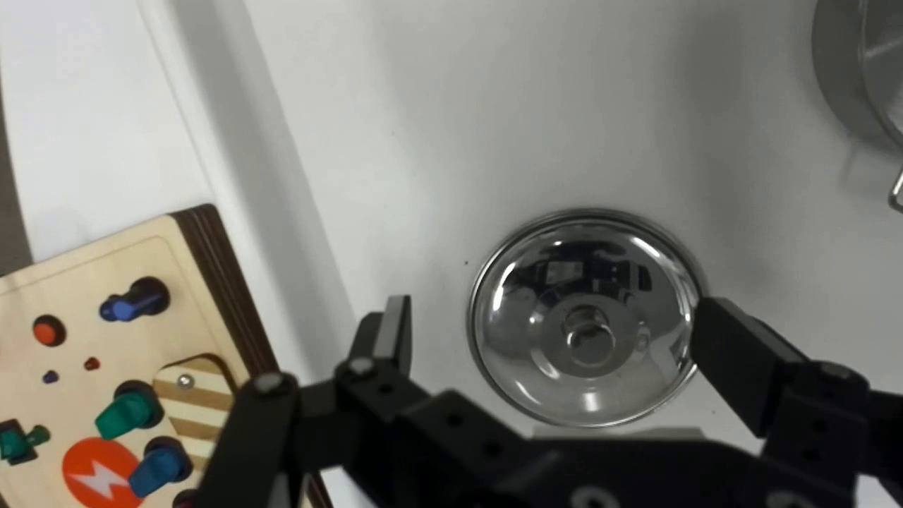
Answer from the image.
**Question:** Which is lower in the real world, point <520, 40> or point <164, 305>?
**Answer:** Point <520, 40>

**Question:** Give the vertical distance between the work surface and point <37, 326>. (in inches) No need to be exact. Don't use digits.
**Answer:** One inch

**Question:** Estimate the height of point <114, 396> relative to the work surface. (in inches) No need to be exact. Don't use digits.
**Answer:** One inch

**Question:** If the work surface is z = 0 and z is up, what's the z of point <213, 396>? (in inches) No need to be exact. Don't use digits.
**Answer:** One inch

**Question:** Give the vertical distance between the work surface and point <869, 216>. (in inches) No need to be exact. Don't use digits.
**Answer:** Zero inches

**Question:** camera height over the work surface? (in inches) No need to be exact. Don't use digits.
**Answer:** Eight inches

